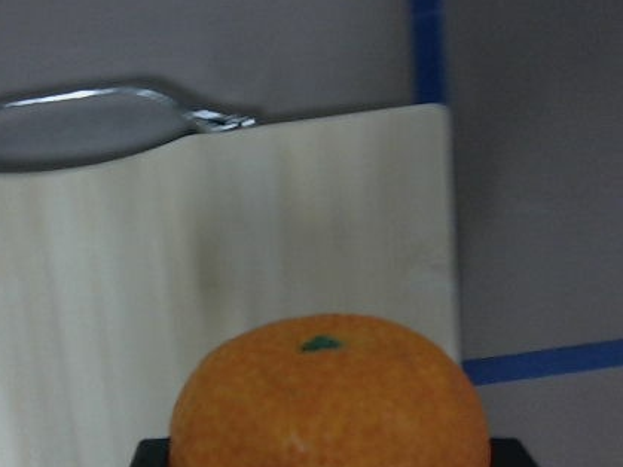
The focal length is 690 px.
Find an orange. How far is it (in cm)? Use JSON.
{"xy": [329, 458], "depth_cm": 13.2}
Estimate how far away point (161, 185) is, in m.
0.213
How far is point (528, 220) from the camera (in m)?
0.229
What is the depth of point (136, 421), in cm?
22.7
